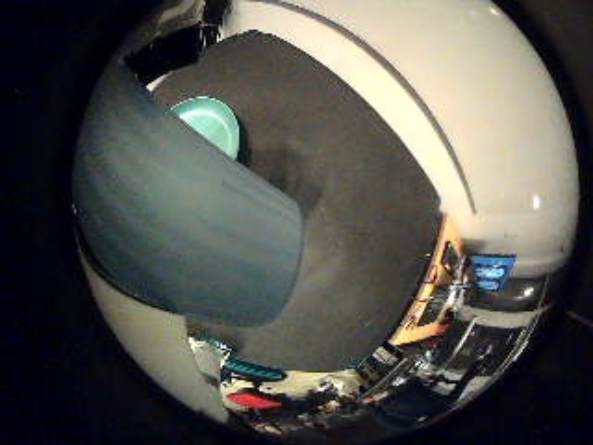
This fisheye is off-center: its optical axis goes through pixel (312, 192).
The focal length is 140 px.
Q1. how far away is the teal round bowl at pixel x=215, y=123 from the camera in this shot
(1) 252 mm (2) 60 mm (3) 123 mm
A1. 1

Q2. Compute the depth of the spot at pixel x=232, y=88 in camera coordinates.
(1) 77 mm (2) 289 mm (3) 149 mm (4) 560 mm
A2. 2

Q3. Tell me how far into the scene the spot at pixel x=417, y=78 sits, measured from the camera.
(1) 161 mm (2) 316 mm
A3. 2

Q4. From the camera's point of view, is the spot at pixel x=423, y=210 more than 700 mm away?
(1) Yes (2) No
A4. 2

